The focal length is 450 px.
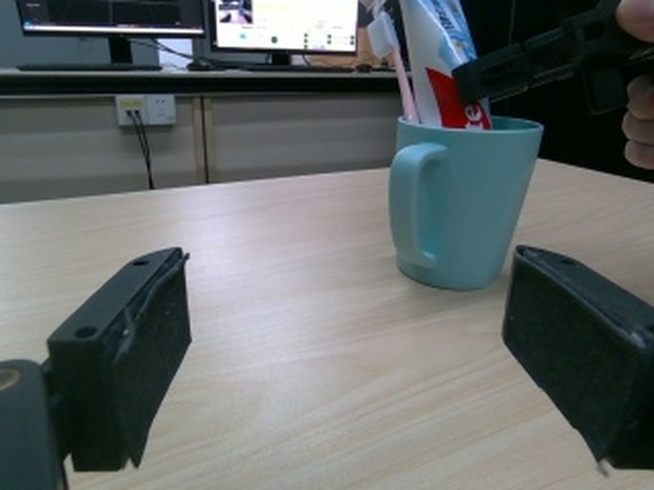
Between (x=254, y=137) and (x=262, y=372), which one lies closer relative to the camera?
(x=262, y=372)

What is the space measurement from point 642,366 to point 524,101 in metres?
1.44

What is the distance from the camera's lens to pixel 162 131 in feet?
4.46

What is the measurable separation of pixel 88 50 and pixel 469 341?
191.3 centimetres

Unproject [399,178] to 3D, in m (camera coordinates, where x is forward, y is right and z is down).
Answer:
(0.238, 0.038, -0.035)

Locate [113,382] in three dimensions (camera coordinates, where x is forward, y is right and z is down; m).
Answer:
(0.065, -0.032, 0.021)

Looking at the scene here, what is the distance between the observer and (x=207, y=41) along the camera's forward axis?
5.400 ft

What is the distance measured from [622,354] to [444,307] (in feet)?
0.67

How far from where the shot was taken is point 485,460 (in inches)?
6.52

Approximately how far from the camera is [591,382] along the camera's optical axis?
7.5cm

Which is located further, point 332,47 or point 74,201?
point 332,47

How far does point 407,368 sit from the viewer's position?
213 mm

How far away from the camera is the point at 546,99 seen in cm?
126.7

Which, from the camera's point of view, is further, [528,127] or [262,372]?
[528,127]

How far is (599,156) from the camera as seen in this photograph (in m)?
1.17

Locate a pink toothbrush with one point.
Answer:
(397, 66)

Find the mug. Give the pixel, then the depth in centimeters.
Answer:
(454, 201), 25.9 centimeters

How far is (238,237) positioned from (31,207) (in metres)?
0.22

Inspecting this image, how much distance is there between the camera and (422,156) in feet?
0.78
